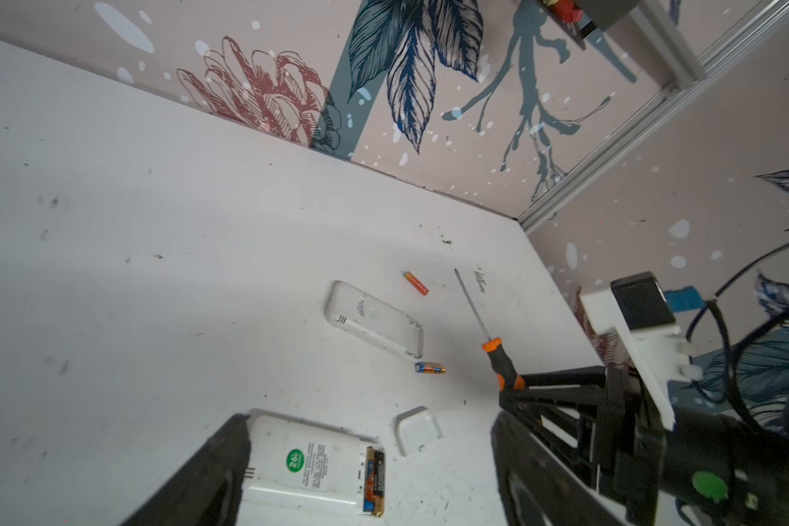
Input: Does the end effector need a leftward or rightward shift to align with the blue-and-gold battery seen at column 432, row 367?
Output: right
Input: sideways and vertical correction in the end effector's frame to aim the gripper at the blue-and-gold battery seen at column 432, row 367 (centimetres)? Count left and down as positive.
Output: (-8.4, 19.5)
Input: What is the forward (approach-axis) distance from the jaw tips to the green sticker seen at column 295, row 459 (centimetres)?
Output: 8.4
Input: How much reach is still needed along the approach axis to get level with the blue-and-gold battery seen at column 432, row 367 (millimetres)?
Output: 211
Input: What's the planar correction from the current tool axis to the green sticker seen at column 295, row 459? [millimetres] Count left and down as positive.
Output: (57, 156)
